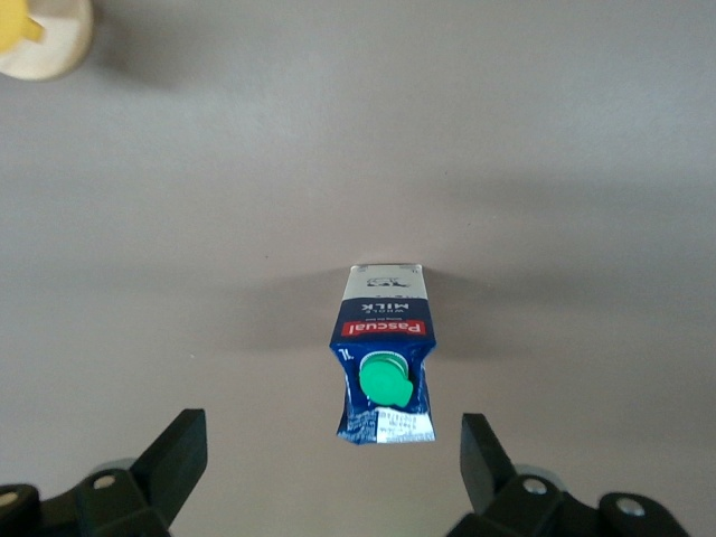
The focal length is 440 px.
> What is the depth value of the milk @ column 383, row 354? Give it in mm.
284 millimeters or so.
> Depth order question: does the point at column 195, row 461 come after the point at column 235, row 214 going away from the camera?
no
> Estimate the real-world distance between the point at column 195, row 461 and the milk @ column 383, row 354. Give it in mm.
Roughly 158 millimeters in a straight line.
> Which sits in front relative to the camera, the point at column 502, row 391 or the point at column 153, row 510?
Closer: the point at column 153, row 510
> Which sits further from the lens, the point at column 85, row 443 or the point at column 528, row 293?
That's the point at column 85, row 443.
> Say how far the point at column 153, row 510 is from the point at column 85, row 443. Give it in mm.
The distance is about 593 millimeters.
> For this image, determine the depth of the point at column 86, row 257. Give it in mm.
482 millimeters or so.
